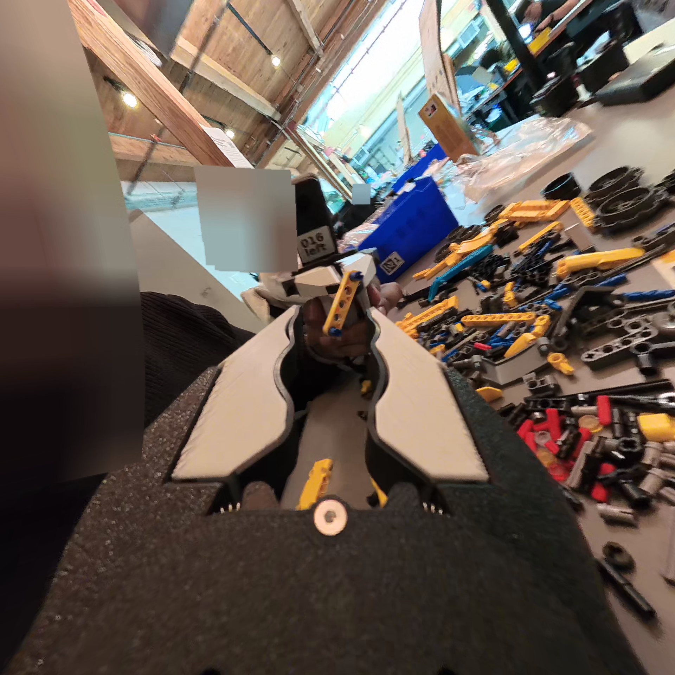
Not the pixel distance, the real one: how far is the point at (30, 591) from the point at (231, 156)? approximately 2.19 m
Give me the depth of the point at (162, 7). approximately 1.71 m
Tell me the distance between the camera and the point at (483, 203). approximately 0.51 m
